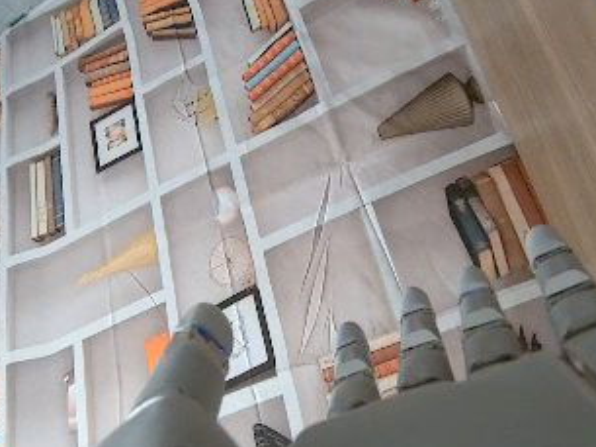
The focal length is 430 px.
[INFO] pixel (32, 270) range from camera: 73.0 cm.
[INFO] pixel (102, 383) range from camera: 59.4 cm.
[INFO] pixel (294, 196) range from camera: 59.4 cm.
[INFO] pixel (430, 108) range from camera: 56.8 cm.
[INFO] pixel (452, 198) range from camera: 51.7 cm.
